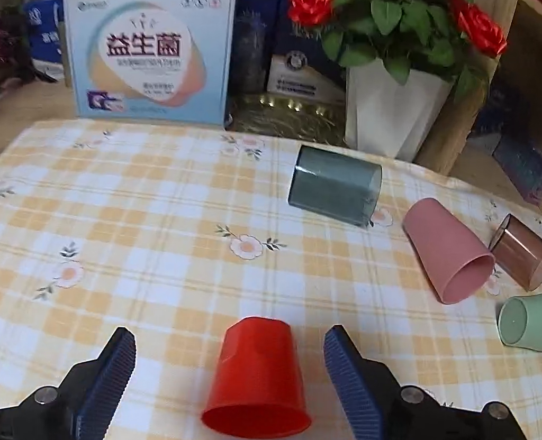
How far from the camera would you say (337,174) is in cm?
32.6

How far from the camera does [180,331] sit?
0.23 meters

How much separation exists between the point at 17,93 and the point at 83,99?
0.30m

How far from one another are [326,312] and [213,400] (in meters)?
0.14

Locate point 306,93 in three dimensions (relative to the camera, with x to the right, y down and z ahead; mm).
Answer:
(82, -274, 668)

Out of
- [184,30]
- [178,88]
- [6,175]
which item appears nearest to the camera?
[6,175]

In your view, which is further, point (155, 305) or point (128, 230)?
point (128, 230)

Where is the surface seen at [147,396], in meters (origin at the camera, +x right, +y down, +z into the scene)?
(-0.082, 0.121, 0.189)

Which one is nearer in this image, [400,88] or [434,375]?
[434,375]

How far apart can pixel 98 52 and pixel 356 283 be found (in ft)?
1.65

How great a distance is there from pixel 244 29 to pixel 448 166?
422mm

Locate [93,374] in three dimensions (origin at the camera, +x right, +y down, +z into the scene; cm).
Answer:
(-4.5, 4.0, 6.9)

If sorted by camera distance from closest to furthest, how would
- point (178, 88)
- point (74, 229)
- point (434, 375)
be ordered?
1. point (434, 375)
2. point (74, 229)
3. point (178, 88)

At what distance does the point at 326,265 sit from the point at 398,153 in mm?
272

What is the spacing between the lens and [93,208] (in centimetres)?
30.7

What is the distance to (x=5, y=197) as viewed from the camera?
292mm

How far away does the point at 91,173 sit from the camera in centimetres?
34.7

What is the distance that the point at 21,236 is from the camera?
26.0 cm

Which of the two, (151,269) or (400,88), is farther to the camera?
(400,88)

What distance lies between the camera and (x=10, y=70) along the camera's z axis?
550 mm

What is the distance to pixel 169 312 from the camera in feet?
0.79

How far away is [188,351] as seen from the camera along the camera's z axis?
22.1 cm

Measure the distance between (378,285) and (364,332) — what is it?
0.06 meters
